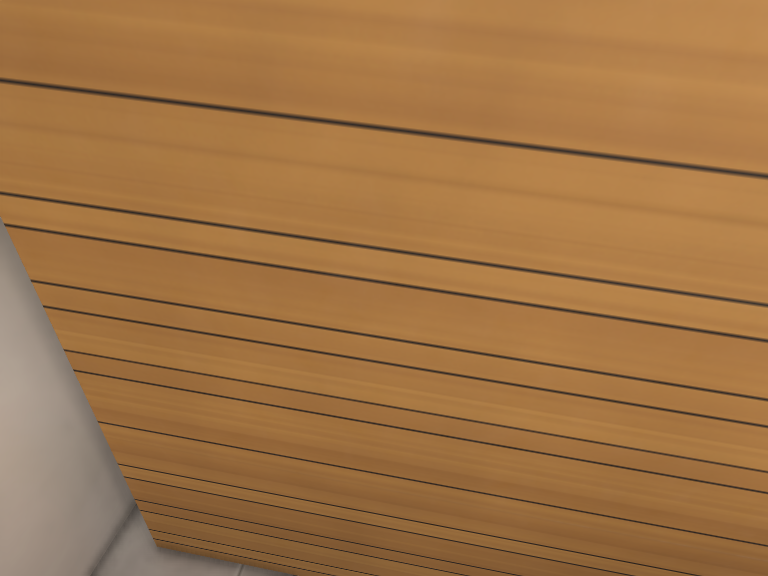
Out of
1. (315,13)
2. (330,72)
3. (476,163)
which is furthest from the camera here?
(476,163)

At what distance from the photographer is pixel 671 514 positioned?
0.62 meters

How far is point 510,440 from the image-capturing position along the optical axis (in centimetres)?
57.9

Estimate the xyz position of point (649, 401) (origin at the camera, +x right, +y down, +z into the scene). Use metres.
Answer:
(0.312, 0.134, 0.503)

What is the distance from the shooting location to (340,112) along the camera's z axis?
37.0 centimetres

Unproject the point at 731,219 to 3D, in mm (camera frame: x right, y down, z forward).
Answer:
(303, -60, 373)

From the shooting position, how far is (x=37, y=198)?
0.47 metres

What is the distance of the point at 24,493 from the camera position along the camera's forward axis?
70.4cm

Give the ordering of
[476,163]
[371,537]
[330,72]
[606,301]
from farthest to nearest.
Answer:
[371,537] > [606,301] > [476,163] > [330,72]

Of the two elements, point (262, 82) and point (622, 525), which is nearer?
point (262, 82)

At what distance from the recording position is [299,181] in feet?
1.35

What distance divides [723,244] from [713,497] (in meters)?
0.41

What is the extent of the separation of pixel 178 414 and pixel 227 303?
26.0cm

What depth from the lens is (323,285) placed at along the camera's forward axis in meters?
0.48

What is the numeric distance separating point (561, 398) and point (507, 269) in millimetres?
199

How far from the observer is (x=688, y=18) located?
0.30m

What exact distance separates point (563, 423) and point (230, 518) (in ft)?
2.15

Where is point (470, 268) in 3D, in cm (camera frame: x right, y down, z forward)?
(8.9, -2.0, 43.8)

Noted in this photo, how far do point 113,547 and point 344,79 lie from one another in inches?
43.65

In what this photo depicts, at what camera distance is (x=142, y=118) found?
40.0cm

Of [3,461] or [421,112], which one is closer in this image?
[421,112]

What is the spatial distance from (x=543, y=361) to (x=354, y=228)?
265mm

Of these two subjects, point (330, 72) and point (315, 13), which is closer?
point (315, 13)
